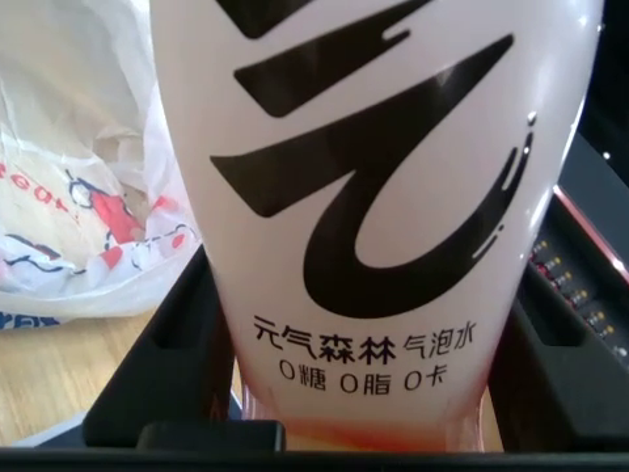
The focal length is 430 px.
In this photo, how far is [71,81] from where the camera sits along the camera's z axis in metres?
0.358

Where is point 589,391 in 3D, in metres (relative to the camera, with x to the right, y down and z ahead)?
(0.044, 0.025, 0.068)

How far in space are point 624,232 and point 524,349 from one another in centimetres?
223.2

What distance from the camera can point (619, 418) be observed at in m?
0.064

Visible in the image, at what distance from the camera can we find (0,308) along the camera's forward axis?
17.4 cm

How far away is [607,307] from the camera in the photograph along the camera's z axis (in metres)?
1.794

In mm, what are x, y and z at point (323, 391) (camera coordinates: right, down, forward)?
(1, 28, 77)

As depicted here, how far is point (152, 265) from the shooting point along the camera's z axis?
258mm

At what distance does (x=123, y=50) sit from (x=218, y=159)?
33.2 cm

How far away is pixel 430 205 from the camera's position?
0.190 feet

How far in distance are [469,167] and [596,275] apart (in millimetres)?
2147

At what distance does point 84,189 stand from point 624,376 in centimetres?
33.0

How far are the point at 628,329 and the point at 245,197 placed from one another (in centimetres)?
219.7

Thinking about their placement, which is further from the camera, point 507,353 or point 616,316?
point 616,316

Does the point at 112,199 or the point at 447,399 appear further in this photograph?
the point at 112,199

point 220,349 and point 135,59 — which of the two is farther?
point 135,59

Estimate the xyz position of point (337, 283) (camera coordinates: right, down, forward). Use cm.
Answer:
(0.3, 0.7, 6.5)

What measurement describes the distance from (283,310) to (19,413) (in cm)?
16.9

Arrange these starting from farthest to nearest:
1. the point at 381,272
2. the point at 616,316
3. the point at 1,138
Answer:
the point at 616,316
the point at 1,138
the point at 381,272

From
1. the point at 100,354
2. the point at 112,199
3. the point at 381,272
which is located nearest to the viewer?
the point at 381,272

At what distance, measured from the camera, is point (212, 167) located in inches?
2.42

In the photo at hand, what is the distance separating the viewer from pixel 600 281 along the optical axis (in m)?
1.817

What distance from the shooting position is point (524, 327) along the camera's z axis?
0.265ft
